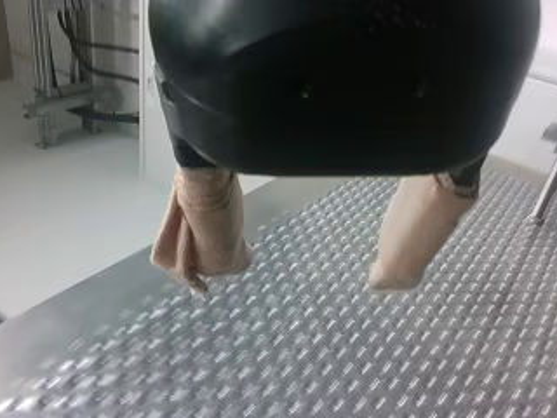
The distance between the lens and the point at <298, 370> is 34.8 centimeters.
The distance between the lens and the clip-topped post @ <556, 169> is 55.3 centimeters.
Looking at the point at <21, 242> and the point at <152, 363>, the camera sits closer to the point at <152, 363>.
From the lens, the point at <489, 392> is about 35.6 centimeters away.
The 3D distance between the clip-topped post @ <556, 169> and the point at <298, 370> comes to 37.5 centimeters.
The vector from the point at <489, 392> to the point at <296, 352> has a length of 13.4 centimeters.
